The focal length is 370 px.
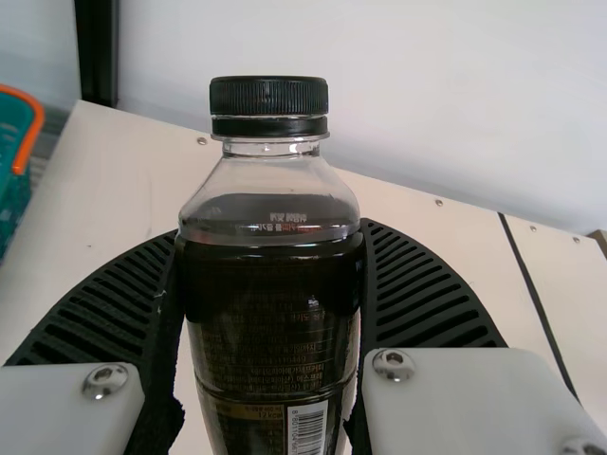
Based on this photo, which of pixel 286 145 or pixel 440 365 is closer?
pixel 440 365

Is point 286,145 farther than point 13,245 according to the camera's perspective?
No

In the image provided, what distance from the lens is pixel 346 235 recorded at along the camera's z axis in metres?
0.105

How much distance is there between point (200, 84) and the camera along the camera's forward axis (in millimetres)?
541

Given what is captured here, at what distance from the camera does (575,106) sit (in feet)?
1.961

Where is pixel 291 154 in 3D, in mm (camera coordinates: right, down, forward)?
(-4, -20, 110)

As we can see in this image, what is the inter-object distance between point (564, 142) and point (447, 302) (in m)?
0.737

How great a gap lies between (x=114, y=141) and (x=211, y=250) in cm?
45.9

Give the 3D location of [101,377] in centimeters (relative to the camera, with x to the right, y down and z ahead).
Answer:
(-3.7, 2.8, 6.6)

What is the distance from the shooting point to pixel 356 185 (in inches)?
24.62

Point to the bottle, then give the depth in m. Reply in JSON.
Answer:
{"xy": [270, 313], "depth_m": 0.099}

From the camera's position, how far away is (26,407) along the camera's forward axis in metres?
0.061

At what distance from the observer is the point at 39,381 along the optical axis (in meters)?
0.066

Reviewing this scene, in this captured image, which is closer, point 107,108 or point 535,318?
point 107,108

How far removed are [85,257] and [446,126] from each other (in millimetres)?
569

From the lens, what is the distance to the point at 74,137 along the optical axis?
462mm

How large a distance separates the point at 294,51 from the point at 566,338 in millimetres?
647

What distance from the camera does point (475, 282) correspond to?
24.35 inches
